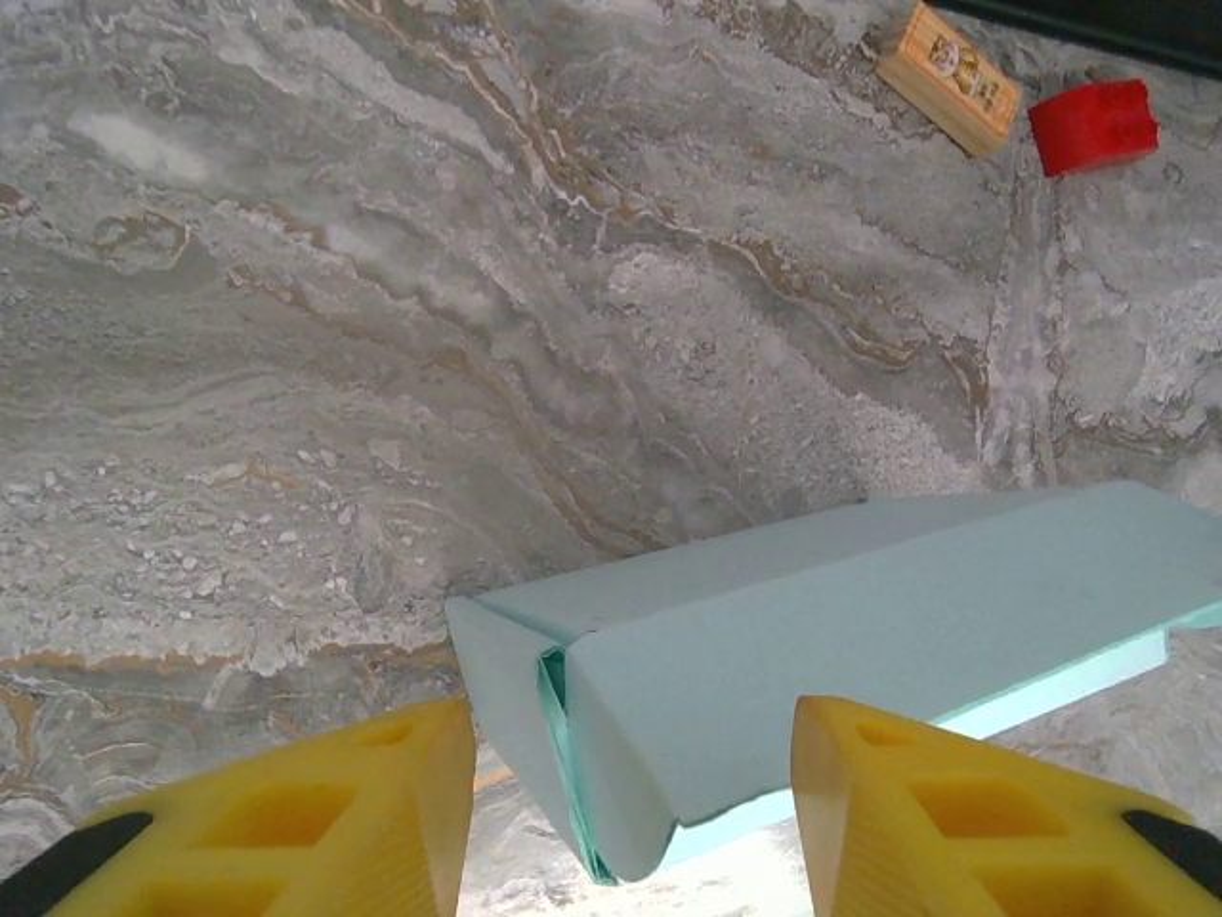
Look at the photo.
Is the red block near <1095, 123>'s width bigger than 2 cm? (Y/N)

Y

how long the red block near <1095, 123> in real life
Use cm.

Roughly 5.2 cm

